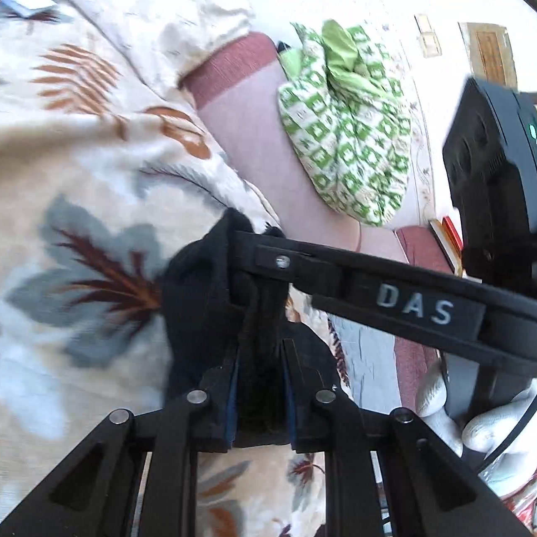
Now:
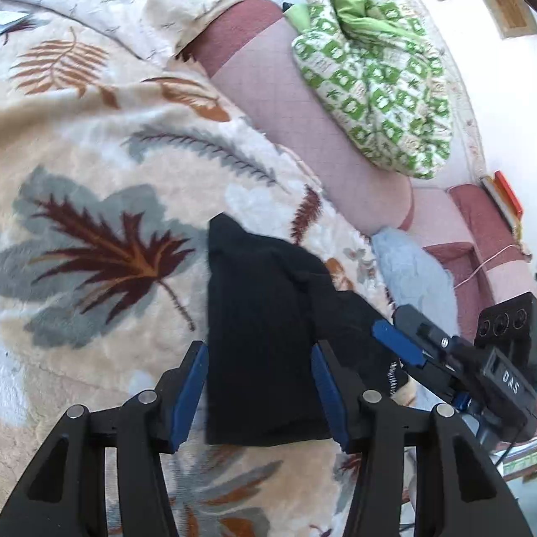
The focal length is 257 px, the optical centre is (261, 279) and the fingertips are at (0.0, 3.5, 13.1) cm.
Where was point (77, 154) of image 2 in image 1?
[94, 186]
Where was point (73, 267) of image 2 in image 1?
[94, 297]
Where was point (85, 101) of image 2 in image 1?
[101, 130]
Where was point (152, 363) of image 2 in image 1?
[159, 382]
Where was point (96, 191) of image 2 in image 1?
[109, 226]
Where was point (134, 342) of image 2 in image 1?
[146, 364]
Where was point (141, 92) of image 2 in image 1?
[146, 125]
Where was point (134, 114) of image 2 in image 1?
[139, 149]
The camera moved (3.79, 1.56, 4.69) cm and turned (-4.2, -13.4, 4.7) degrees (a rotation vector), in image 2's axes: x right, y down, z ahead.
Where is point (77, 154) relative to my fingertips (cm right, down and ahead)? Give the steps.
Same point in image 1: (94, 186)
Lens distortion: too large to triangulate
Estimated depth ≈ 13.8 cm
Right of the camera ≈ -13.7 cm
Down from the camera ≈ -9.3 cm
Offset = (right, down, depth) - fingertips = (-13.7, -9.3, 13.8) - (0.0, 3.5, 13.1) = (-13.7, -12.8, 0.7) cm
Between the fingers? no
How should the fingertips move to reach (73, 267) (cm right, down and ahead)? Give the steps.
Same point in image 1: (94, 297)
Lens distortion: too large to triangulate
Estimated depth ≈ 12.2 cm
Right of the camera ≈ -11.1 cm
Down from the camera ≈ -0.7 cm
Offset = (right, down, depth) - fingertips = (-11.1, -0.7, 12.2) - (0.0, 3.5, 13.1) = (-11.1, -4.2, -0.9) cm
Between the fingers? no
